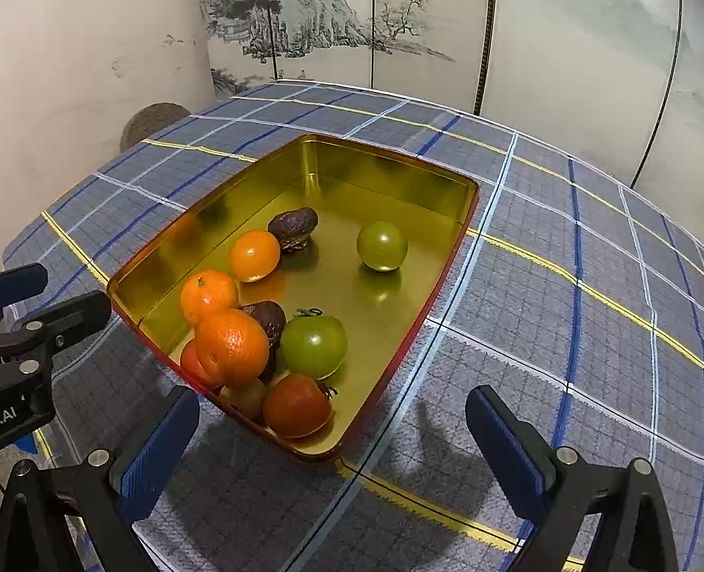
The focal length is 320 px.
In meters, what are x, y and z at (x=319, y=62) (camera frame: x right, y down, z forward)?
(-0.118, -0.920, 1.071)

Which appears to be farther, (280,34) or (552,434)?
(280,34)

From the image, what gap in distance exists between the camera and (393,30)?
81.1cm

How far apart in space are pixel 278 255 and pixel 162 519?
7.37 inches

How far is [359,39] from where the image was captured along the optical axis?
3.038 ft

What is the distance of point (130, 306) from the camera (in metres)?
0.183

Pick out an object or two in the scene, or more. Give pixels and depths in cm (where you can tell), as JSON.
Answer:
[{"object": "red outer wall", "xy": [389, 383]}, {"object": "blue plaid tablecloth", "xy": [595, 337], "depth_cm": 19.9}]

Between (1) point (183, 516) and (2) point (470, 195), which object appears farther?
(2) point (470, 195)

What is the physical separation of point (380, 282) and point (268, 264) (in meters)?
0.080

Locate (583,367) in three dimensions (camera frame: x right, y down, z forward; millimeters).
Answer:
(170, 57, 183)

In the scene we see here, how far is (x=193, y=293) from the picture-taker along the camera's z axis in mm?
179

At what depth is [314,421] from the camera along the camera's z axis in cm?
14.4

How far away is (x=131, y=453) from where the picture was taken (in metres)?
0.059

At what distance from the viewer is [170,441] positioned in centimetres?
7.5

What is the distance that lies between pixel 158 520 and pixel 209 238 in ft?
0.677

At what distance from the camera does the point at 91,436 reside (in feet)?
0.447

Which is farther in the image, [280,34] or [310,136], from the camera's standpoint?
[280,34]

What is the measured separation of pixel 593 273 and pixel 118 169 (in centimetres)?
62.4
